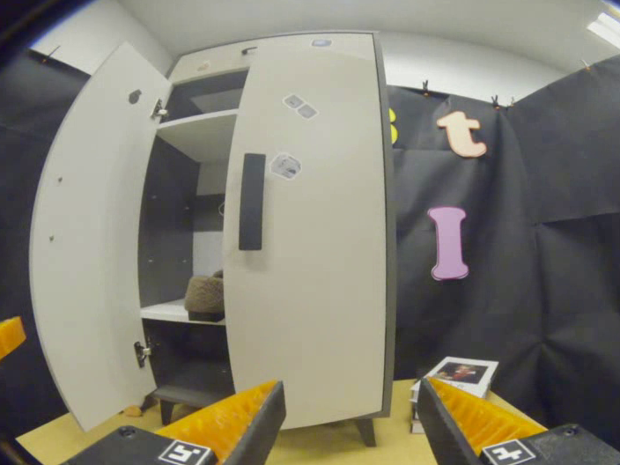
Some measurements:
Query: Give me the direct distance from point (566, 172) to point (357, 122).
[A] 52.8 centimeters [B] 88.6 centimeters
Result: B
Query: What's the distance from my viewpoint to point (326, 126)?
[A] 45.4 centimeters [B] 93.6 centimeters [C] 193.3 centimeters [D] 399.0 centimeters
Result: A
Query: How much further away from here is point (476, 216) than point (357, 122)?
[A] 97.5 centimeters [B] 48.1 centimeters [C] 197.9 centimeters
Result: B
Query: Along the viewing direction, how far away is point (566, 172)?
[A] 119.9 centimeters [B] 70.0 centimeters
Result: B
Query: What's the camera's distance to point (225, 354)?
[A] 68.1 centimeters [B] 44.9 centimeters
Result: A
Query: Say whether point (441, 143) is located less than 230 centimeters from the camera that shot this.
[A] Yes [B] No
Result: A
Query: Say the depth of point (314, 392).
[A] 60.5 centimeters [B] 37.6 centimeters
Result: B
